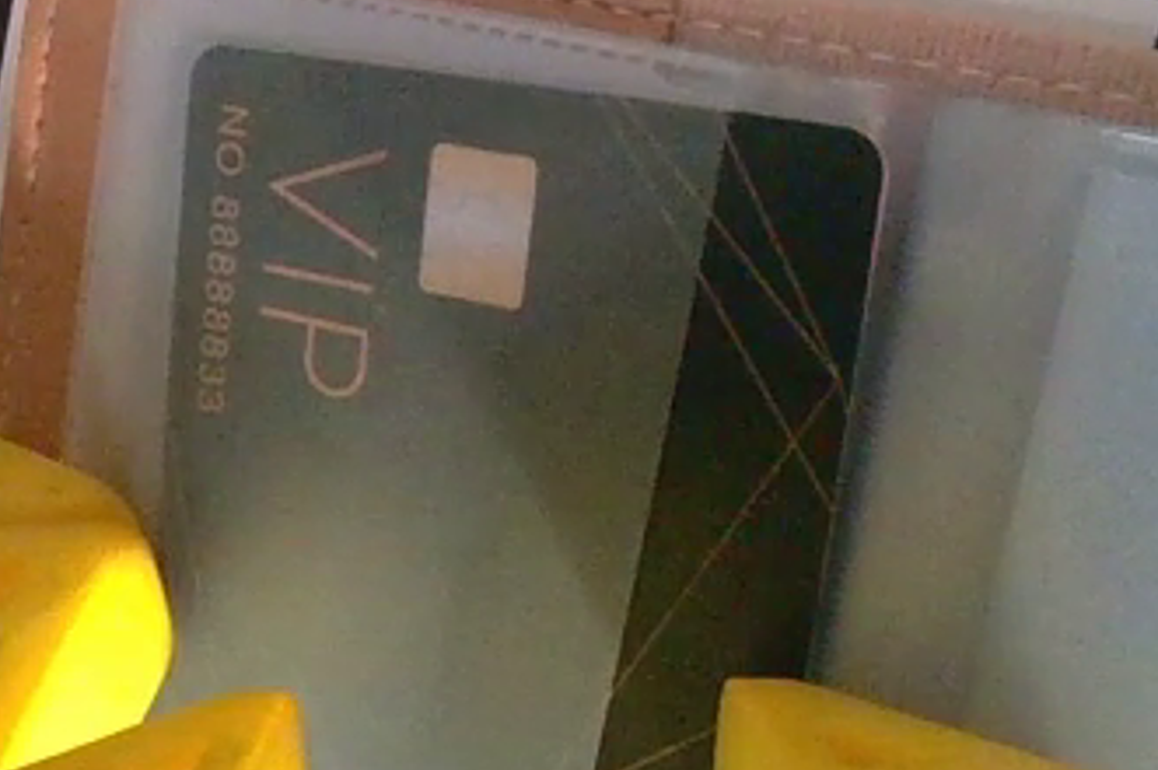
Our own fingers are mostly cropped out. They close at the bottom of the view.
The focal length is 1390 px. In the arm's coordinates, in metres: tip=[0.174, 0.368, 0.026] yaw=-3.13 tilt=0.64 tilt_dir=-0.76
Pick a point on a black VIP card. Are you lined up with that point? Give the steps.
Black VIP card: at (516, 341)
Going straight down, the gripper lands at: (561, 722)
Error right in the image: about -0.003 m
Error up in the image: about 0.028 m
Image right, in the arm's axes = (cos(yaw), sin(yaw)) = (cos(-3.13), sin(-3.13)) = (-1.000, -0.012)
Image up, in the arm's axes = (-sin(yaw), cos(yaw)) = (0.012, -1.000)
Move = error right * image right + error up * image up = -0.003 * (-1.000, -0.012) + 0.028 * (0.012, -1.000) = (0.003, -0.028) m
Target = tip + move = (0.174, 0.368) + (0.003, -0.028) = (0.177, 0.340) m
Length of the move = sqrt(0.003^2 + (-0.028)^2) = 0.028 m
Lined up (within 0.02 m)? 0.028 >= 0.02, so no
